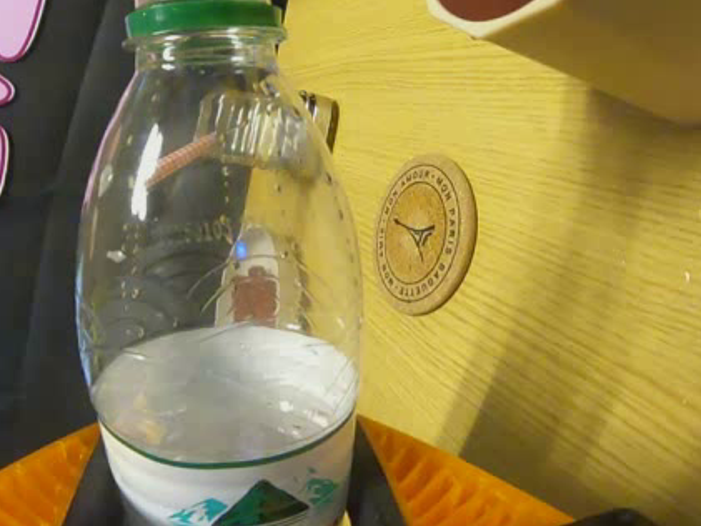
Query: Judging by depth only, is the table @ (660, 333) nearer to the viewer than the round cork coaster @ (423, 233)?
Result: yes
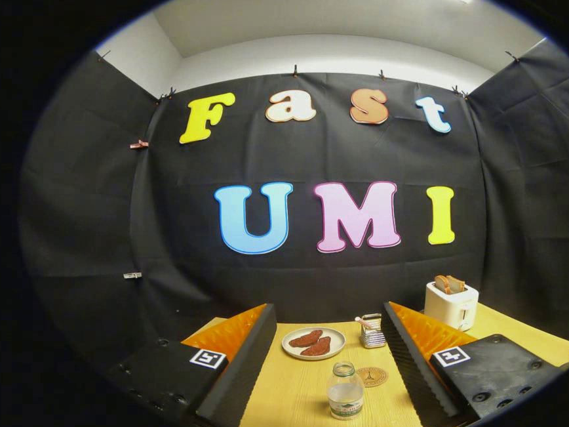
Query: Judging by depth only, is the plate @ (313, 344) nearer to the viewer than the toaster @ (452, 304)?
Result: no
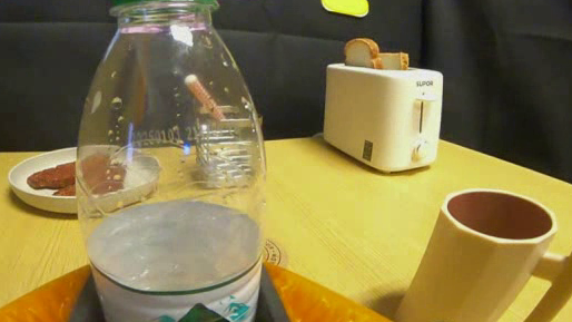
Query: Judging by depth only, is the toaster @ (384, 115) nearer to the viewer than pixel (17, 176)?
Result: no
